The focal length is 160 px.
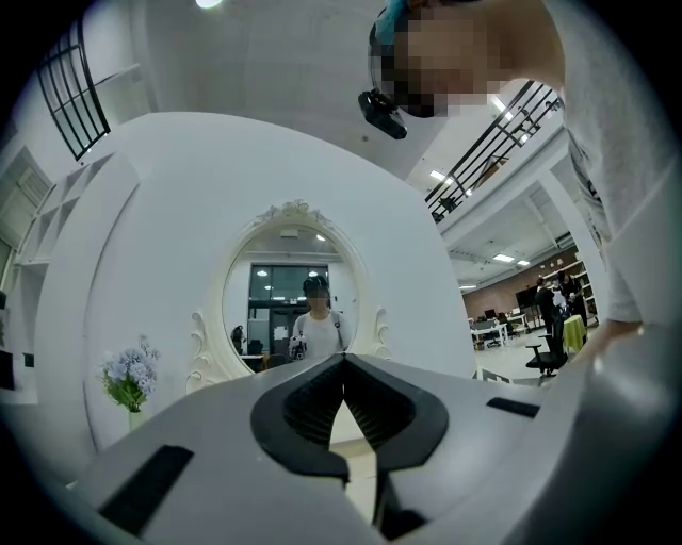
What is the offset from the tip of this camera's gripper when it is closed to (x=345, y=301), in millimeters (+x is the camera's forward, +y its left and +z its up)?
(468, -11, -49)

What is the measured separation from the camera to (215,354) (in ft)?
1.16

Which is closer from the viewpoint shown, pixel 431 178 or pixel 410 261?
pixel 410 261

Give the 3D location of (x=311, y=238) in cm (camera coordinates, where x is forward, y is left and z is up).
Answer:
(63.5, 11.7, 14.1)

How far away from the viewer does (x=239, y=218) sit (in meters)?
0.55

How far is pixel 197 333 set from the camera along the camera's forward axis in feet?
1.16

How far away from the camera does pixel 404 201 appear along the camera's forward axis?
0.97m

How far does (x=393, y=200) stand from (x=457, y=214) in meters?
2.97

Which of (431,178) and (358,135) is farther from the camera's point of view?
(431,178)

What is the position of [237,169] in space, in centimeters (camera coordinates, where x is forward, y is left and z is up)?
(64.6, 52.2, 52.7)

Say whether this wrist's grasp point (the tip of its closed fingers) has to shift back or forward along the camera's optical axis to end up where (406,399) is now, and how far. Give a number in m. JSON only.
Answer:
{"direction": "back", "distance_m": 0.058}

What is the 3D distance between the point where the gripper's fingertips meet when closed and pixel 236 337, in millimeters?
476

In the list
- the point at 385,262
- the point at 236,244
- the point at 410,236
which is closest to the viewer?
the point at 236,244

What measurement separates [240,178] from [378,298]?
0.83 m

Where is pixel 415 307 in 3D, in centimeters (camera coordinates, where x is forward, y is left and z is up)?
(63.1, -31.1, -14.0)

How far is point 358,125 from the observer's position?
10.678 ft

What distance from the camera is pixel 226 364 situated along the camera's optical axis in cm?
35.3

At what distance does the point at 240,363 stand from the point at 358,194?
2.979 feet

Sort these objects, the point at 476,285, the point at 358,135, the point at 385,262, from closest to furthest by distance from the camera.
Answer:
the point at 385,262
the point at 358,135
the point at 476,285

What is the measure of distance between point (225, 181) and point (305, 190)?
0.39 m

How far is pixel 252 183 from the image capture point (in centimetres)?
63.4

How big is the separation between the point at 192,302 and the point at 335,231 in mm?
555

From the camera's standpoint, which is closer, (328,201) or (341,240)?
(341,240)

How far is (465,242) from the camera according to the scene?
3.14 meters

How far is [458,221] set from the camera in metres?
2.94

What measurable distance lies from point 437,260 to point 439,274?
0.09 meters

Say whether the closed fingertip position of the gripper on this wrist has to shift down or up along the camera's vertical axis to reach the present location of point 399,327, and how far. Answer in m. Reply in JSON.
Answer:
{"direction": "down", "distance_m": 0.148}
